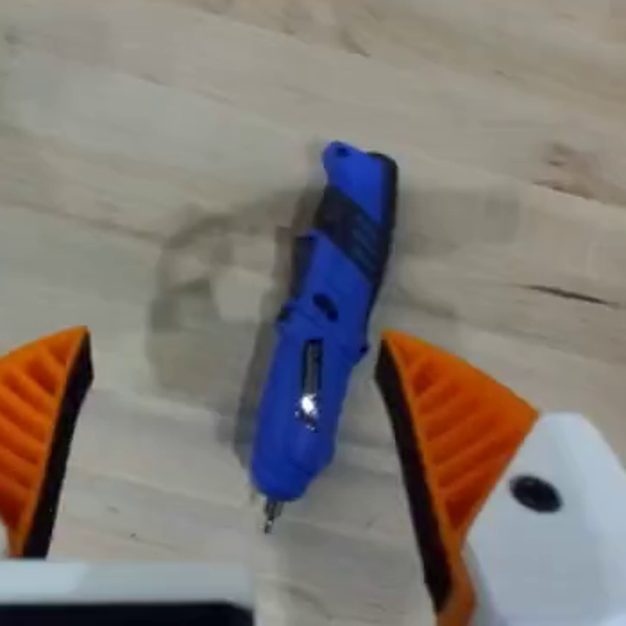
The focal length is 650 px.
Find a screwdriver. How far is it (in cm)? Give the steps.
Pixel: (326, 337)
Endpoints: (274, 519), (368, 152)
Apparent size = sqrt((368 - 274)^2 + (519 - 152)^2) = 379 px
Real size ≈ 22.7 cm
Distance from the camera = focal length * real size / apparent size = 650 * 22.7 / 379 = 38.9 cm
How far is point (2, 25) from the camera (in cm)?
37.8
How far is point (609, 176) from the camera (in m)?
0.387
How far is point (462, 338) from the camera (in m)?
0.399
